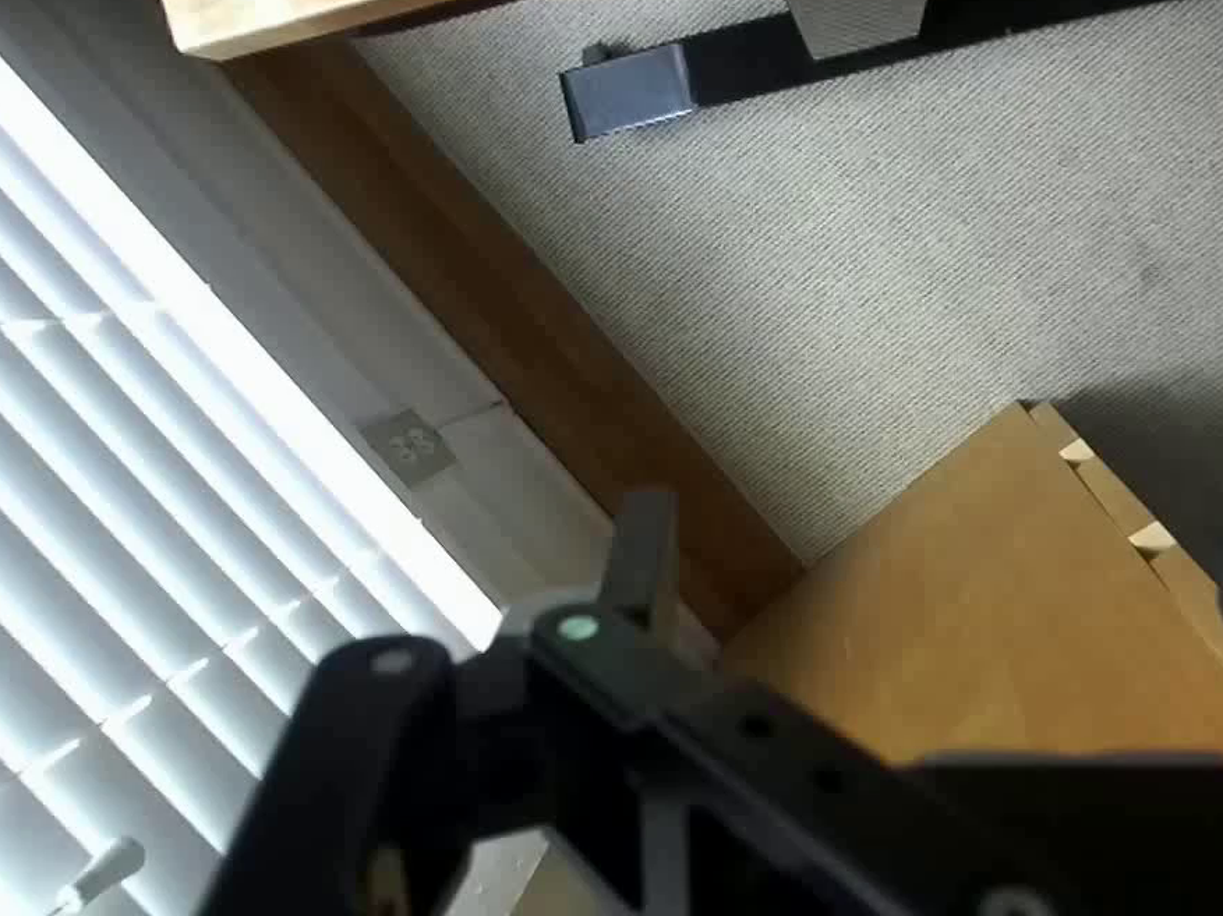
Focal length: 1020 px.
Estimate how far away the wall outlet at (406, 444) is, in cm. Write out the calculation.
Actual span: about 7.4 cm
Edges: (383, 416), (433, 476)
Span in the image = sqrt((433 - 383)^2 + (476 - 416)^2) = 78 px
Depth = focal length * actual span / span in the image = 1020 * 7.4 / 78 = 96.8 cm
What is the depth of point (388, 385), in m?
1.02
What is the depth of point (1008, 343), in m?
1.17
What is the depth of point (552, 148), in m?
1.20
